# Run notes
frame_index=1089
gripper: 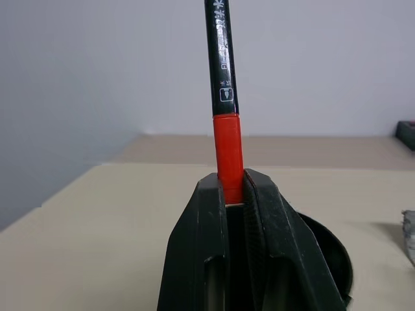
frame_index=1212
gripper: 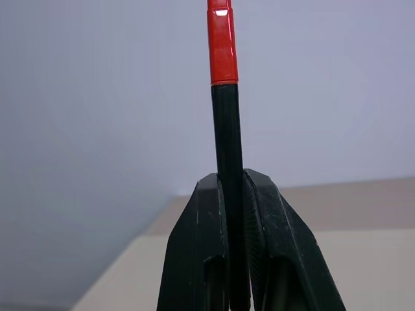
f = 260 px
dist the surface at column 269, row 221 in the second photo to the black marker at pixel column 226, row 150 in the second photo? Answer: 34 millimeters
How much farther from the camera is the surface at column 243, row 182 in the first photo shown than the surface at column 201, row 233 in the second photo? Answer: 29 millimeters
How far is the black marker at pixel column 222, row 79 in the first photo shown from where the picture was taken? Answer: 96 millimeters
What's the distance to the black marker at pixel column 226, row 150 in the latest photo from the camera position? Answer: 92 millimeters
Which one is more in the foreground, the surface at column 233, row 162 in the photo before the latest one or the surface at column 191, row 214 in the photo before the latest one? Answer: the surface at column 191, row 214 in the photo before the latest one
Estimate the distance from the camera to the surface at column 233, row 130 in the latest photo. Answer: 92 millimeters
